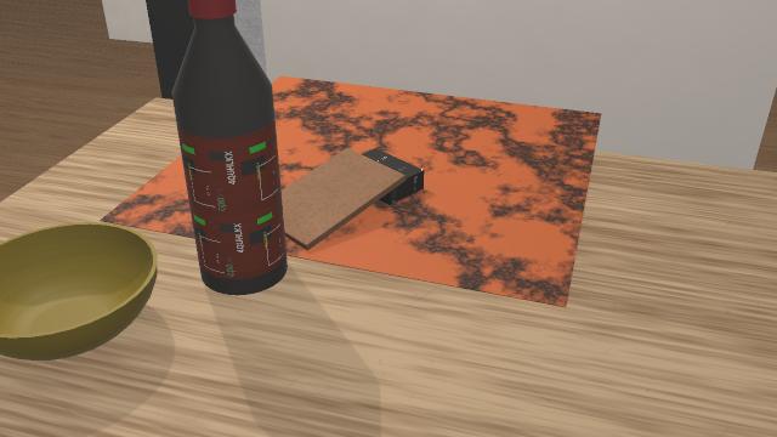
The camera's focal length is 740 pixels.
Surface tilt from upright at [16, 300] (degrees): 50
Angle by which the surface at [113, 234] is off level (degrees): 78
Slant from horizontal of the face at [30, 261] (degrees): 61
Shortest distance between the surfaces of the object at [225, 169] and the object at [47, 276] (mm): 31
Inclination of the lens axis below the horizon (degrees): 31
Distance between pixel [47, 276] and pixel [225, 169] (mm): 171
